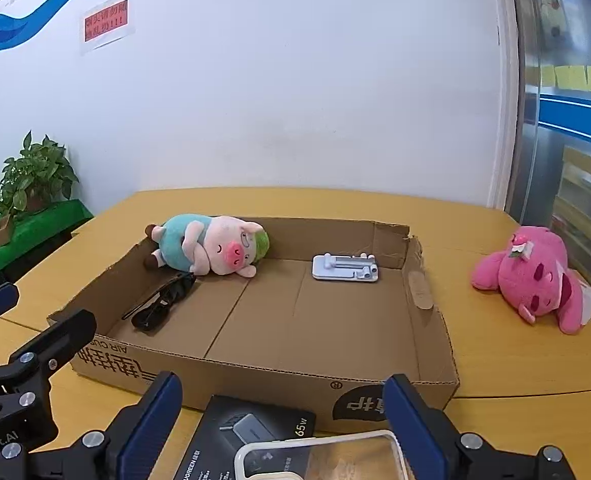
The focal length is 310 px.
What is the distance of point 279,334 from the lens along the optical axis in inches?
15.30

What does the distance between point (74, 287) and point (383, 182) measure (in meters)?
0.926

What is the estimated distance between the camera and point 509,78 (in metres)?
0.760

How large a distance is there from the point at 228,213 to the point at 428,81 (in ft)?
2.433

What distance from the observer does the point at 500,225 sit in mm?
800

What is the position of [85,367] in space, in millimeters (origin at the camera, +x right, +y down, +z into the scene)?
(-259, 147, 296)

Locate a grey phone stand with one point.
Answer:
[347, 268]

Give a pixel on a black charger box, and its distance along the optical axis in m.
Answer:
(224, 446), 0.208 m

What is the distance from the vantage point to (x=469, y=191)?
0.962 m

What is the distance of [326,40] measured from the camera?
83.3 cm

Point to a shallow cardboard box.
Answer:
(279, 368)

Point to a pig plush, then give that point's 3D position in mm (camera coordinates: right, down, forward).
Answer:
(212, 241), at (-131, 1, 485)

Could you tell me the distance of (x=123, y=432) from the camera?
6.6 centimetres

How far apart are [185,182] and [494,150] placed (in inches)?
43.30

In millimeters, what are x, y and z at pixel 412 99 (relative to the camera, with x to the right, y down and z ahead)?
(366, -454, 873)

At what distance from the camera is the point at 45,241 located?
1007 millimetres

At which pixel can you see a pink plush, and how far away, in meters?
(534, 275), 0.381 meters

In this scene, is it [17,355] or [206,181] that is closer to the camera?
[17,355]

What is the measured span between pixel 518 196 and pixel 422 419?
112.2 centimetres

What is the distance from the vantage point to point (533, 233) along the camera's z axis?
0.495 metres

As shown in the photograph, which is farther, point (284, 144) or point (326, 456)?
point (284, 144)

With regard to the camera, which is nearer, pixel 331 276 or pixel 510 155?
pixel 331 276
